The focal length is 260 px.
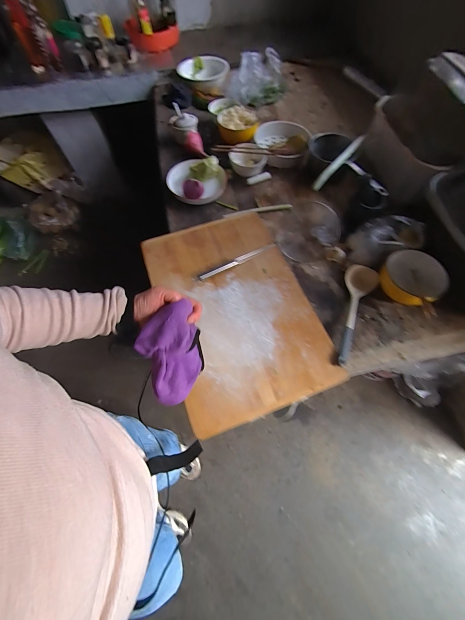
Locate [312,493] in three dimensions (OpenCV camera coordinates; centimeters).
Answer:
(33.8, 77.0, 108.1)

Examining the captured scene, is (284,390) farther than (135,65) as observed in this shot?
No

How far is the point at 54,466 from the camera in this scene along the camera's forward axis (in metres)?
0.180

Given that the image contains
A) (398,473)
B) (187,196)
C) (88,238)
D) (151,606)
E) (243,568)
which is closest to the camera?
(151,606)

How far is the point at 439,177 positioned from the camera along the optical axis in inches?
27.15

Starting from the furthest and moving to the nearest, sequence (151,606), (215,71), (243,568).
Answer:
(215,71) > (243,568) > (151,606)

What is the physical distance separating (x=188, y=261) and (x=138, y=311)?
375mm

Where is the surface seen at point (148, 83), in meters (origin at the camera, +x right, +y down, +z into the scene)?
(-0.451, -1.213, 1.377)

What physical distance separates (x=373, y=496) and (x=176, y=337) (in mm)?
1199

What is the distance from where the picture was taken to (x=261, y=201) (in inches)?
35.39

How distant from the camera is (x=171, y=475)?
732 millimetres

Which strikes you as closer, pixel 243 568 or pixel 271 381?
pixel 271 381

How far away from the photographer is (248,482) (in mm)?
1095

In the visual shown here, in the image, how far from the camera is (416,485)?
1099 millimetres

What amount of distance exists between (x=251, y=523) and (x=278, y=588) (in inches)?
8.50

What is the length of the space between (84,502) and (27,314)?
285 millimetres

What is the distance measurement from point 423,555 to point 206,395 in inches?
46.21

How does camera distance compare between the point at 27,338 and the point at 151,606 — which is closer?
the point at 27,338

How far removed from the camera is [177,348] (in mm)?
405

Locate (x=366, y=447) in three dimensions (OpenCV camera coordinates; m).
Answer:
(0.609, 0.625, 1.169)

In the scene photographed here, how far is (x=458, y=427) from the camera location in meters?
1.137

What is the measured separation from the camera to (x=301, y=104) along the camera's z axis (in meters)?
1.136

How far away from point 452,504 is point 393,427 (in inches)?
12.87
